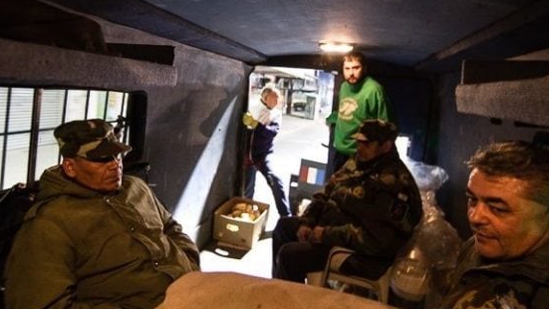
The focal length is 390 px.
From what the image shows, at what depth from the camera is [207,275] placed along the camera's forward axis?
4.40 feet

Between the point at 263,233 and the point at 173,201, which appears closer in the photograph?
the point at 173,201

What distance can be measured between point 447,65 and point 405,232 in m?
1.60

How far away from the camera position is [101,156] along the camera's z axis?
68.3 inches

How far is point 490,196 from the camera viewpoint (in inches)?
55.3

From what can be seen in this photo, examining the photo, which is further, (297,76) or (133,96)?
(297,76)

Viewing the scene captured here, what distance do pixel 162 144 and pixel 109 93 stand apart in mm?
858

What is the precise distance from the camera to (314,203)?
10.4 feet

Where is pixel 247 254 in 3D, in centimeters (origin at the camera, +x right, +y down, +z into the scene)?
(-31, 111, 439)

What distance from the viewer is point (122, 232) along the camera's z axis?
5.72 feet

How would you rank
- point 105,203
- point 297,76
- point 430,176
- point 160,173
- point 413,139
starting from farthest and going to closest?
point 297,76, point 413,139, point 430,176, point 160,173, point 105,203

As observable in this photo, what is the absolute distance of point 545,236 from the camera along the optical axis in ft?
4.40

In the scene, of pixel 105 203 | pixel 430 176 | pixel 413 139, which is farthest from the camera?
pixel 413 139

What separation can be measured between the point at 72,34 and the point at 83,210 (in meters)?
0.81

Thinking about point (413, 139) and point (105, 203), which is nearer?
point (105, 203)

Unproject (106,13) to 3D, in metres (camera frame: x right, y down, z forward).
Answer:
(-0.86, -0.72, 1.89)

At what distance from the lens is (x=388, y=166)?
110 inches

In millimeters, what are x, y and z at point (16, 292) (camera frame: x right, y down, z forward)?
(-974, 522, 1404)

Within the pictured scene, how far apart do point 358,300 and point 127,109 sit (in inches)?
87.9

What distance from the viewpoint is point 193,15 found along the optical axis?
2.17m

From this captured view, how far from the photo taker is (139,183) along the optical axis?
2.14 meters

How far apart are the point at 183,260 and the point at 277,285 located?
915 millimetres

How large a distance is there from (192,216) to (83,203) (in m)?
2.45
